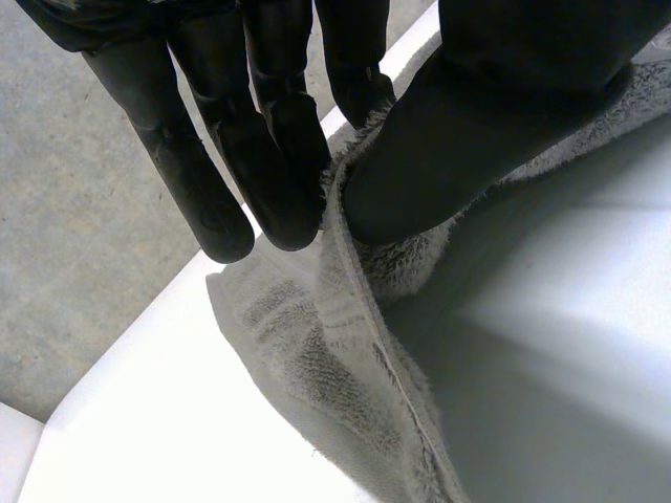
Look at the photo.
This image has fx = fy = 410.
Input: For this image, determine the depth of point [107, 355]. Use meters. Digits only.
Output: 0.594
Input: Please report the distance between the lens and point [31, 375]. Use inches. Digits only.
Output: 23.1
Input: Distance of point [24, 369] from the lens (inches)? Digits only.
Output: 22.9
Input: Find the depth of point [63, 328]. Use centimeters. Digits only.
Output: 59.5
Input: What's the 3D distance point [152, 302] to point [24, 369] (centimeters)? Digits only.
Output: 19.1
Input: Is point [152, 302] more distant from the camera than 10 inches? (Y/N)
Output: Y.
